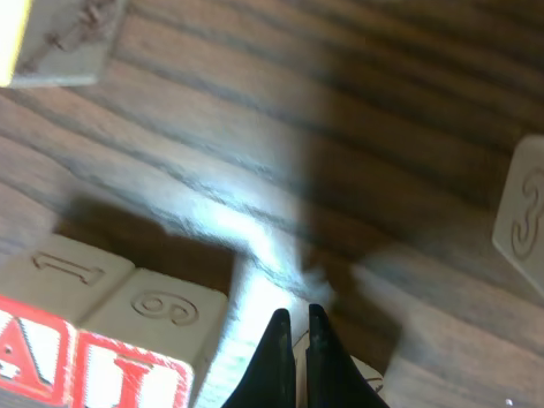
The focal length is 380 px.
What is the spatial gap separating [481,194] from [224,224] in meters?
0.069

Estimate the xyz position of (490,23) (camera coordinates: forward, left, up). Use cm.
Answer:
(8.1, -4.9, 4.1)

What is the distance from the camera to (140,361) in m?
0.089

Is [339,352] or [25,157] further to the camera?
[25,157]

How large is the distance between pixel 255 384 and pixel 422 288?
0.062 metres

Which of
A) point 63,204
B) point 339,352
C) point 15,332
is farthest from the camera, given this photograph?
point 63,204

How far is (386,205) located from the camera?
98 mm

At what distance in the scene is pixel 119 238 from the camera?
11.4 centimetres

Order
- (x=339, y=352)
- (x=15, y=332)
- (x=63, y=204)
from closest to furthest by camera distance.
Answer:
(x=339, y=352)
(x=15, y=332)
(x=63, y=204)

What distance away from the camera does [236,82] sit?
94 millimetres

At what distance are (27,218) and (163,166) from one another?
0.162 feet

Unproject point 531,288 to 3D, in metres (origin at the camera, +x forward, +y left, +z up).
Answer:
(0.099, -0.071, -0.023)

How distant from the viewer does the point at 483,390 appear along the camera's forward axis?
112mm

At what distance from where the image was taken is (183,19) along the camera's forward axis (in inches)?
3.60

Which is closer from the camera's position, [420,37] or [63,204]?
[420,37]

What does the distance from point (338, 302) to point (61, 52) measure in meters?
0.094

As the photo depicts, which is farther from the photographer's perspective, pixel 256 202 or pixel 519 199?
pixel 256 202

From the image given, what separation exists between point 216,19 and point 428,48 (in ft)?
0.167

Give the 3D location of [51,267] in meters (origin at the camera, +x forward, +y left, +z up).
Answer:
(0.103, 0.059, -0.017)

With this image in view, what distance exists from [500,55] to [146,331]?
10.6 centimetres

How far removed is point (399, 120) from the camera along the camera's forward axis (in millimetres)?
91

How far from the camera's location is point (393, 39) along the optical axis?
0.280 feet

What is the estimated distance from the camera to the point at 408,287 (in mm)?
105
